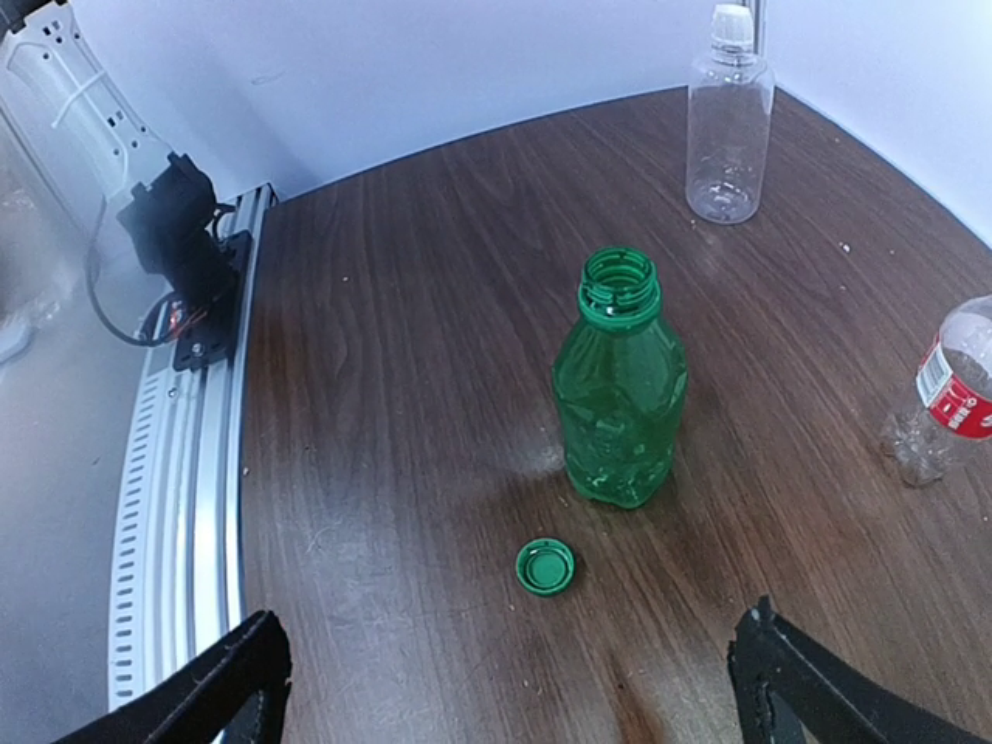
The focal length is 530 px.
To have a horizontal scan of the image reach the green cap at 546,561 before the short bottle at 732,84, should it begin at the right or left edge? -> Left
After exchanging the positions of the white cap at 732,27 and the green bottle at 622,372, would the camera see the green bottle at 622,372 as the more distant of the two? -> Yes
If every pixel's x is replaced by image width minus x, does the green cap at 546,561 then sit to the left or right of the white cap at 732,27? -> Right
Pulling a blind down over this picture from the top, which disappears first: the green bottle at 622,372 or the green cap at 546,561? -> The green bottle
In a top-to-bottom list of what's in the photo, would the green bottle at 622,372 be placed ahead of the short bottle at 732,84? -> No
